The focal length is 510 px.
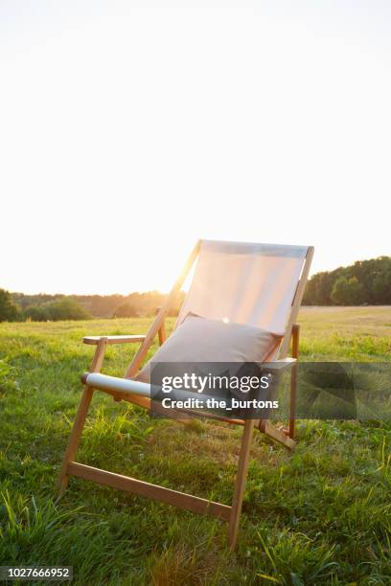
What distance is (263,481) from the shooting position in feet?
8.13

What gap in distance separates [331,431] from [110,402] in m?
1.48

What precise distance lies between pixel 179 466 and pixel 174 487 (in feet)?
0.48

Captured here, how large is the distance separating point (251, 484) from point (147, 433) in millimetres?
786

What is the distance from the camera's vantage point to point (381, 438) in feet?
9.98

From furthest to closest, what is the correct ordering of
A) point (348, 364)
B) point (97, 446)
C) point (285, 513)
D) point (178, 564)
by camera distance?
1. point (348, 364)
2. point (97, 446)
3. point (285, 513)
4. point (178, 564)

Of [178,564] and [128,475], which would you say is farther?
[128,475]

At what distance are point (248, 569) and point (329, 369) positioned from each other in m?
3.06

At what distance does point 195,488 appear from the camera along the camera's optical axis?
95.7 inches

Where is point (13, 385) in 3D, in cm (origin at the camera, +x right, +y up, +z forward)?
(-131, -67, 365)

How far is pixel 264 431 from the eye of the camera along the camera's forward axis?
2.20 meters

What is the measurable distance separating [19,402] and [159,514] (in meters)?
1.59

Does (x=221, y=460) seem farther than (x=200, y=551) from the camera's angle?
Yes

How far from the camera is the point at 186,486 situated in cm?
245

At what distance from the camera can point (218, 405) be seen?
207 cm

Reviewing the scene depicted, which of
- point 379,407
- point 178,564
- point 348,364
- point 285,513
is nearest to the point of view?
point 178,564

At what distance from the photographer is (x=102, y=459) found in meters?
2.63

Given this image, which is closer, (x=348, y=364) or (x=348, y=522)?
(x=348, y=522)

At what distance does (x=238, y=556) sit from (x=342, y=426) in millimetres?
1540

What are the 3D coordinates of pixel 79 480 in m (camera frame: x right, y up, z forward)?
(-0.56, -0.91, 2.46)

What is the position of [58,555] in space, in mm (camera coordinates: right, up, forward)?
(-476, -916, 1766)

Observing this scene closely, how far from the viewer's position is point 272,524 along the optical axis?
2.16m

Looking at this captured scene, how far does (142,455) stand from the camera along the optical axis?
2.71 metres
